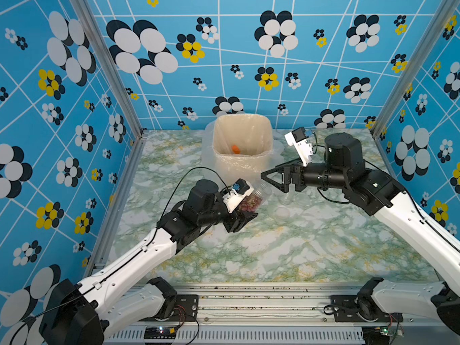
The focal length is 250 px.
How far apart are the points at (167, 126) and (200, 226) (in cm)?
78.8
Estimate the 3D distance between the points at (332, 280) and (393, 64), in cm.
84.8
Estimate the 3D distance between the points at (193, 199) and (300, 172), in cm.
25.8
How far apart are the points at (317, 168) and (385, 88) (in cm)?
74.3
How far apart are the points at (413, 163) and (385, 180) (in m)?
0.645
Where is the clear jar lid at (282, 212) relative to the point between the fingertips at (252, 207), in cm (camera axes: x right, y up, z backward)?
12.5, -6.4, -20.6
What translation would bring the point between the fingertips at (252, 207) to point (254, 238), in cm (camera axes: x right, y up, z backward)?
1.6, -14.5, -14.2
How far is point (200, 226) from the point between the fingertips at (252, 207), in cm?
20.5
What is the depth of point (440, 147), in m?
0.870
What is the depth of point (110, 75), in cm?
98.8
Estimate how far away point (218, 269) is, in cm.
83.1
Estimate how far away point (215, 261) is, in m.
0.843
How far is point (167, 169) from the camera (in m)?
1.091
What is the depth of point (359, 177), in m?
0.526
